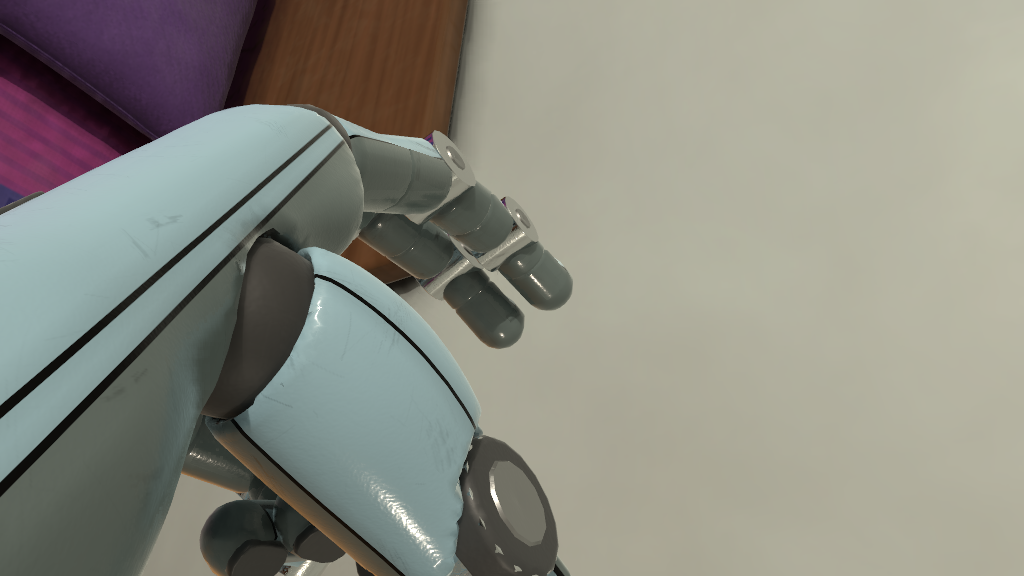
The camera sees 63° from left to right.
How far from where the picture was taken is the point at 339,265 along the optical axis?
0.368ft

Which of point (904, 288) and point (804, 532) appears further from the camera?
point (904, 288)

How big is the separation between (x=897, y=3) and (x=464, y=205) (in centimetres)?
58.0

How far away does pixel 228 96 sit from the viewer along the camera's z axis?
1.202 meters

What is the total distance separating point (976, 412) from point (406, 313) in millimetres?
469

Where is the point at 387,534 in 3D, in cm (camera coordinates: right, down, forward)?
(-1.7, 3.3, 11.3)

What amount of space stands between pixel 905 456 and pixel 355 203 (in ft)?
1.492

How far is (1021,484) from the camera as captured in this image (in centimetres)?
45.4

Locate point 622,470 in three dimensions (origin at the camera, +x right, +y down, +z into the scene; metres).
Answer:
(0.079, 0.130, 0.598)

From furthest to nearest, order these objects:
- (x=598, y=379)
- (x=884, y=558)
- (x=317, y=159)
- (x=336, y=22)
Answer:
1. (x=336, y=22)
2. (x=598, y=379)
3. (x=884, y=558)
4. (x=317, y=159)

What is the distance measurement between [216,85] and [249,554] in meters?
1.013

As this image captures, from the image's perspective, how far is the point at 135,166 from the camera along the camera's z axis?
10.4 centimetres

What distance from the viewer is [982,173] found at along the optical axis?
1.805 feet

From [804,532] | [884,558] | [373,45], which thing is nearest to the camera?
[884,558]

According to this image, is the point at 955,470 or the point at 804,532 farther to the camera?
the point at 804,532

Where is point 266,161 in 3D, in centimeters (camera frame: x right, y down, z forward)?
(-3.5, -1.8, 11.9)

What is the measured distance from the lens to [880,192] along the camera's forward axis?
0.586m

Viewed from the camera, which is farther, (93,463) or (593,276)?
(593,276)

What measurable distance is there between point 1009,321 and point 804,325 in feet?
0.398

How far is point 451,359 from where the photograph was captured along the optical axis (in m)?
0.120

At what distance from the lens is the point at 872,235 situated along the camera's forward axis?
0.574 metres

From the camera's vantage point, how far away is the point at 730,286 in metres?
0.620

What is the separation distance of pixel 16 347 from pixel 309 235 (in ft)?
0.192
